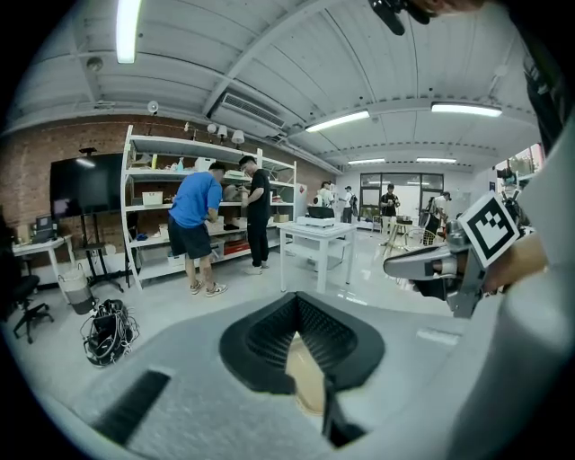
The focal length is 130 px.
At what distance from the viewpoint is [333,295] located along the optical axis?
1.434 m

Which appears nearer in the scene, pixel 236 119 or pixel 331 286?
pixel 331 286

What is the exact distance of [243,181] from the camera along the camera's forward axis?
7.781ft

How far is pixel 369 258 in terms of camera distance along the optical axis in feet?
8.142

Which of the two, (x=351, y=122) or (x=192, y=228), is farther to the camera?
(x=351, y=122)

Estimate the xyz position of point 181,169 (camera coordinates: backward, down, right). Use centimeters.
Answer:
(-140.8, -75.4, -142.9)

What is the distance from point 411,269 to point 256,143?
3538 millimetres

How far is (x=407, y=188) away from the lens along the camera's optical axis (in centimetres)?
431.4

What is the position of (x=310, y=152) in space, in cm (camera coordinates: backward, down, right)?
(-441.2, -264.2, 66.1)

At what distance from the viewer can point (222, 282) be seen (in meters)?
1.588

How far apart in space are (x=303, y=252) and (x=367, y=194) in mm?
5367

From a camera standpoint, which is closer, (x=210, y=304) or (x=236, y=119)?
(x=210, y=304)

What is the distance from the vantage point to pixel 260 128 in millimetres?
2387

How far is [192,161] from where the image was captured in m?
1.900

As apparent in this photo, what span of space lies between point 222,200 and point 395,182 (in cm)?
605.4

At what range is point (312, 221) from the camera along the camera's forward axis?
1.330 m

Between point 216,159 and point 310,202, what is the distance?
3.314m
